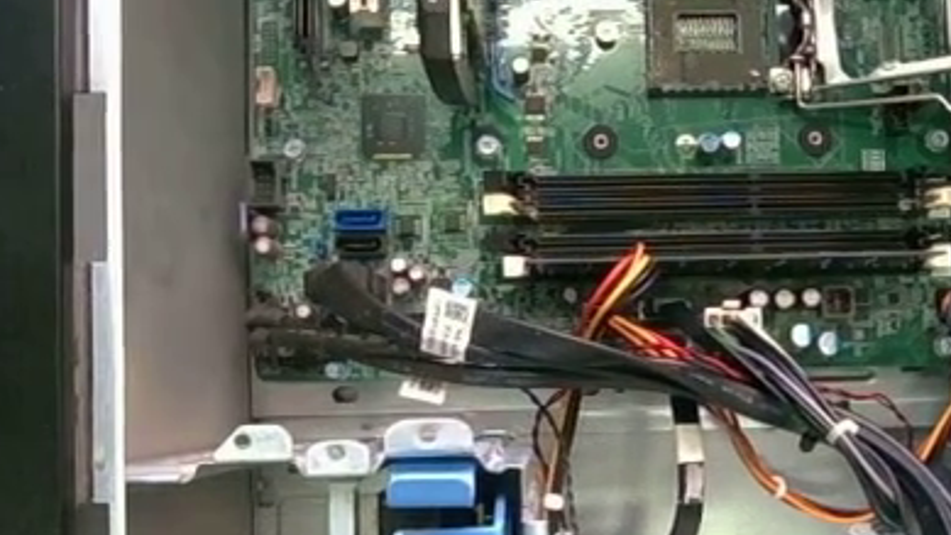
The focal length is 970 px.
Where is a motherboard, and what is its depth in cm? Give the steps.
Location: (529, 28)
Opposite edges: (253, 67), (905, 67)
Apparent span = 905 - 253 = 652 px
Real span ≈ 22.2 cm
Distance from the camera = focal length × real span / apparent span = 970 × 22.2 / 652 = 33.0 cm
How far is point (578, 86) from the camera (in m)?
0.34
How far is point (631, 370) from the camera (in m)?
0.27
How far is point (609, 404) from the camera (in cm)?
34.4
